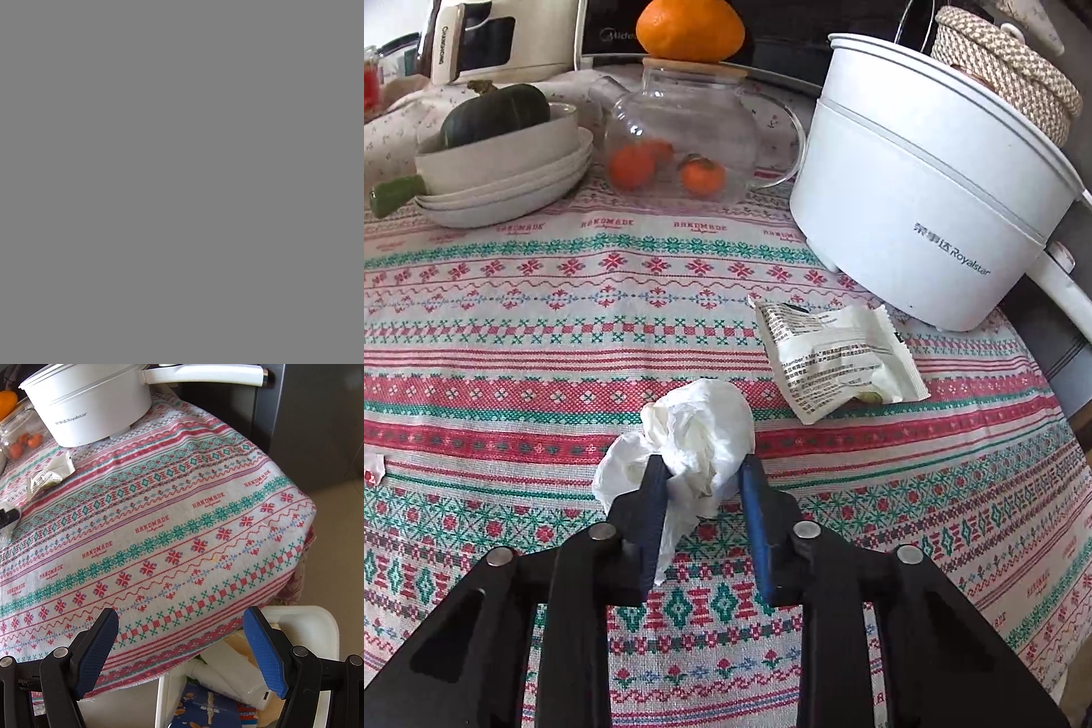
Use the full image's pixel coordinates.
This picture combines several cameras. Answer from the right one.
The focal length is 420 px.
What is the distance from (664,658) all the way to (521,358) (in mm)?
151

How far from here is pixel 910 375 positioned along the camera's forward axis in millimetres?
191

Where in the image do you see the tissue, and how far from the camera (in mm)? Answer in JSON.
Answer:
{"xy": [699, 431], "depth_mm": 106}

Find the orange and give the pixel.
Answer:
(691, 27)

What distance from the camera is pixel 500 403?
0.449 ft

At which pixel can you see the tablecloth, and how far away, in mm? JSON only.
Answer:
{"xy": [492, 347], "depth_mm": 153}

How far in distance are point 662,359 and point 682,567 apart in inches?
3.91

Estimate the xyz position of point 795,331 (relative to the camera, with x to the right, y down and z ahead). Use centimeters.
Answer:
(3.5, -1.7, 17.8)

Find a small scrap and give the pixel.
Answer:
[369, 467]

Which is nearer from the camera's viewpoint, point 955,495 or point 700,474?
point 700,474

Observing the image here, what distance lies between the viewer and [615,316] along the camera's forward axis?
0.18m

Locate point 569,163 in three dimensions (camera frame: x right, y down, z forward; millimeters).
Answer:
(-121, -158, 219)

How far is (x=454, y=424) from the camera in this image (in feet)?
0.41

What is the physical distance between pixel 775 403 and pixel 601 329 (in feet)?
0.32

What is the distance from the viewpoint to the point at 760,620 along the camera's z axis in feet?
0.36

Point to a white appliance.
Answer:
(453, 44)

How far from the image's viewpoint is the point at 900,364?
19.2 cm

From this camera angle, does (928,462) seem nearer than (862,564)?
No

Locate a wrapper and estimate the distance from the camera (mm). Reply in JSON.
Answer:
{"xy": [838, 358], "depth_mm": 175}

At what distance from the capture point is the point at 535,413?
0.14 m

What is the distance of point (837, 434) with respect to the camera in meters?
0.17

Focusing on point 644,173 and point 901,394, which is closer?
point 901,394
